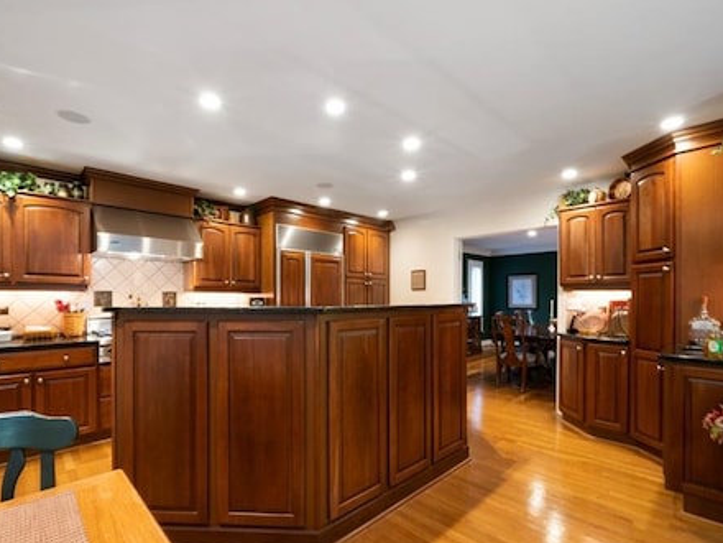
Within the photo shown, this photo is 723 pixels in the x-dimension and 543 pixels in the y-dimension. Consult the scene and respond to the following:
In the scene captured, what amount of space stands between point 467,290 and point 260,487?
791 centimetres

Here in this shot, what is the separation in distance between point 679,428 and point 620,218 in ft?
6.76

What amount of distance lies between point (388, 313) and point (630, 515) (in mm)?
1902

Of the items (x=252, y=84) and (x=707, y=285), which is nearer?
(x=252, y=84)

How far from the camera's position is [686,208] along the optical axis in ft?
10.4

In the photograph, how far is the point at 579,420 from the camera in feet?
13.1

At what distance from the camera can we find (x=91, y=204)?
3624 mm

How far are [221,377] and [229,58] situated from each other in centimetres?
169

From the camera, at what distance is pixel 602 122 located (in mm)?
3048

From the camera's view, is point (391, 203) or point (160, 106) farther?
point (391, 203)

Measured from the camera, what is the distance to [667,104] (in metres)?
2.80

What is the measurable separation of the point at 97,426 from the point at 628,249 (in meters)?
5.11

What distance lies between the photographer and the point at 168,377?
78.9 inches

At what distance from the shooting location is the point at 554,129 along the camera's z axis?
10.3ft

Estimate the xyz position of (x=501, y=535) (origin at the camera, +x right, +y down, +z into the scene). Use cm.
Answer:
(78, 149, 216)

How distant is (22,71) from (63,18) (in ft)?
2.11

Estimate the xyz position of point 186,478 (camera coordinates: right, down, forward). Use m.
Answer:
(-0.95, 1.12, 1.97)

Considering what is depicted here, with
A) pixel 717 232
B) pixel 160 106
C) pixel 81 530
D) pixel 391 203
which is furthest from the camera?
pixel 391 203

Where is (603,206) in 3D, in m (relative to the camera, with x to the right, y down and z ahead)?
(2.33, -0.61, 4.06)

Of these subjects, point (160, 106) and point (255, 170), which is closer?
point (160, 106)

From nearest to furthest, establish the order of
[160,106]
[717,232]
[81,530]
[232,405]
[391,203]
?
[81,530] < [232,405] < [160,106] < [717,232] < [391,203]

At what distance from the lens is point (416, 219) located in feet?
20.4

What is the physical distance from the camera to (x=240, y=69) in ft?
7.20
